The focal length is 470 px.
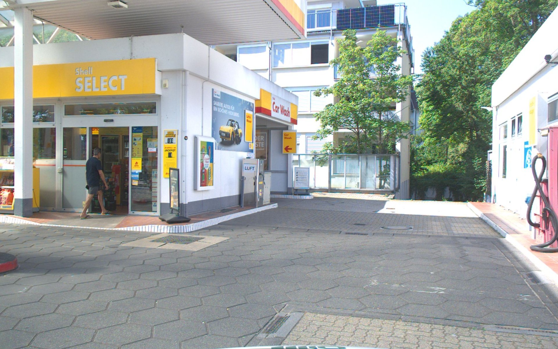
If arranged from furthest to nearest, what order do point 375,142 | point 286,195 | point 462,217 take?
point 375,142 > point 286,195 > point 462,217

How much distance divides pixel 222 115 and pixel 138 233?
486 cm

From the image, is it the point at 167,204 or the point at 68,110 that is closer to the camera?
the point at 167,204

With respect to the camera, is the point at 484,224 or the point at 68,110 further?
the point at 68,110

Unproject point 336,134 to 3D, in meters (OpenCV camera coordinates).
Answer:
(3.33, -2.25, 29.60)

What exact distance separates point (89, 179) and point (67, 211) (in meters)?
1.39

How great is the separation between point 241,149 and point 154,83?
177 inches

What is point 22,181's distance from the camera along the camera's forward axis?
1139cm

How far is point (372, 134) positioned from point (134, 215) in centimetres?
1463

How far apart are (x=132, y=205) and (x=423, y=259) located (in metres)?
7.53

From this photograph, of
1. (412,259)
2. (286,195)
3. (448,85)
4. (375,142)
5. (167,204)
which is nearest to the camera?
(412,259)

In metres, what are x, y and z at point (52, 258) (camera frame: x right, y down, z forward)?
(-3.60, 1.29, 7.31)

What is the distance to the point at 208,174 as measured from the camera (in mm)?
12484

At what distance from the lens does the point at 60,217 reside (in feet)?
38.5

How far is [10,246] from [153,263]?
10.5 feet

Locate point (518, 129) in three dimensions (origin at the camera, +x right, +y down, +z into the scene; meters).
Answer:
(17.12, -2.96, 34.25)

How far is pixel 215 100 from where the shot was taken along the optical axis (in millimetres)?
13115

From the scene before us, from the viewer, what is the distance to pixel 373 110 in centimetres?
2789

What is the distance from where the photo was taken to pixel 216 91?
13.2m

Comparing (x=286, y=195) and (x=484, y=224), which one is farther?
(x=286, y=195)

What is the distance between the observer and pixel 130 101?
38.1ft

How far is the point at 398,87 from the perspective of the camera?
79.2 feet

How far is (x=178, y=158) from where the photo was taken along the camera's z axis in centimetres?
1130
